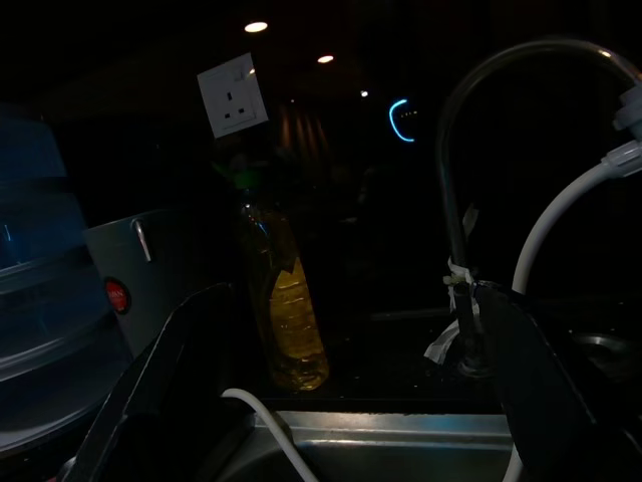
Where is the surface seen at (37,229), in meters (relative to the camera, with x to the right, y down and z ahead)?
(-0.384, -0.004, 0.538)

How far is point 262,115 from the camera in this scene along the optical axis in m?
0.489

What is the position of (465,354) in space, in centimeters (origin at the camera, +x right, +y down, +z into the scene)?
(15.1, 12.8, 42.0)

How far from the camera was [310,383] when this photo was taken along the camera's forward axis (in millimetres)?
471

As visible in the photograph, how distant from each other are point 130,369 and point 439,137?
1.125 feet

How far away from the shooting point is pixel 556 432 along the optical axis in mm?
70

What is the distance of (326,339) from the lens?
502 millimetres

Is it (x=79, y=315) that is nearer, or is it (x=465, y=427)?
(x=465, y=427)

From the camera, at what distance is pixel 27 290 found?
0.506 meters

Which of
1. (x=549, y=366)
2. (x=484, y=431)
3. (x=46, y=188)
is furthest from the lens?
(x=46, y=188)

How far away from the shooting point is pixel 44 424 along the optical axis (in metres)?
0.479

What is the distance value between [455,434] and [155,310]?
0.340 m

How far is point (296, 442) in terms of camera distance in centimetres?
43.1

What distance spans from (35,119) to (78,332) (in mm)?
291

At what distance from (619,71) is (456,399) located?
307 mm

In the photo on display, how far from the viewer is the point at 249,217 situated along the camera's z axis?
447mm

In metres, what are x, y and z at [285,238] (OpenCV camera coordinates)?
(-0.040, 0.006, 0.444)

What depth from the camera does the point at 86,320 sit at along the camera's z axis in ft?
1.765

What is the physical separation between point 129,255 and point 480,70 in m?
0.392

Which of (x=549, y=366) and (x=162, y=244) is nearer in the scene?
(x=549, y=366)

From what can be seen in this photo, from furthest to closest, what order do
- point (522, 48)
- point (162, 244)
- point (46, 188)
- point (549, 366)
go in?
point (46, 188), point (162, 244), point (522, 48), point (549, 366)

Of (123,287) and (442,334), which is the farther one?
(123,287)

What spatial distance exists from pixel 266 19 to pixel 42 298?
1.479 feet
